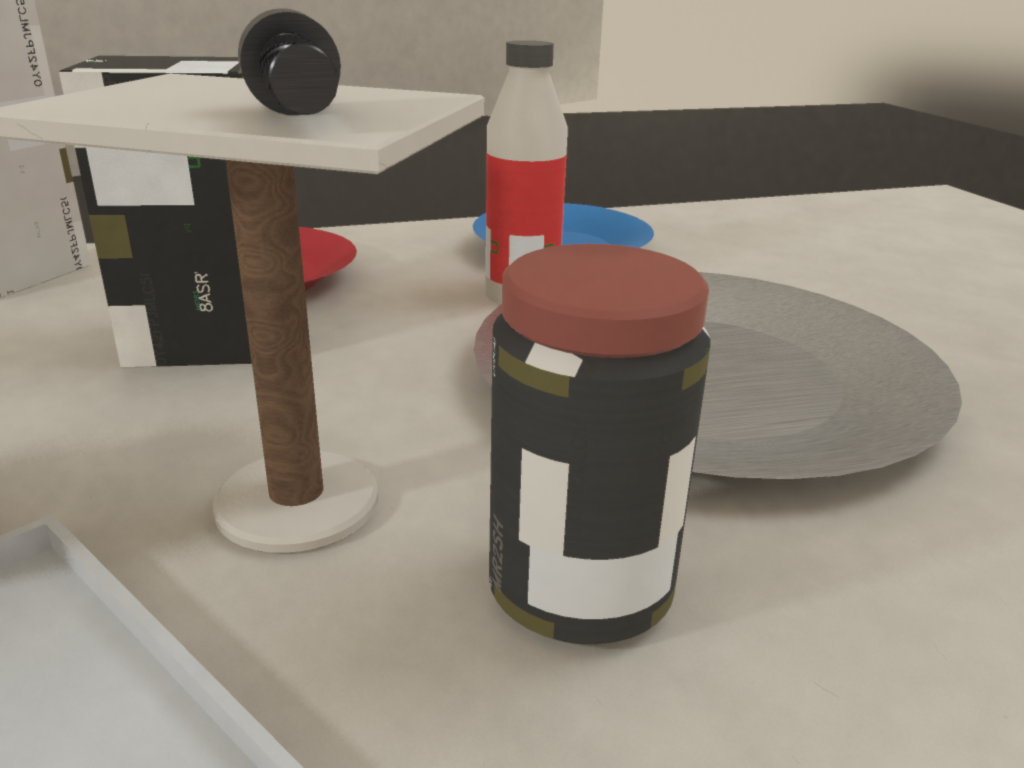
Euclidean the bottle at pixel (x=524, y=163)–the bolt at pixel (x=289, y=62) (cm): 32
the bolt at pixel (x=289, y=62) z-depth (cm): 24
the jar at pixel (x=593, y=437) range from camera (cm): 26
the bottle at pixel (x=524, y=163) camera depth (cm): 54
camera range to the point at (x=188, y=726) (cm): 26
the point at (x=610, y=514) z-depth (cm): 27
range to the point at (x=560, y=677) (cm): 29
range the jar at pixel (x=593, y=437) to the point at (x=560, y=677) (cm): 9
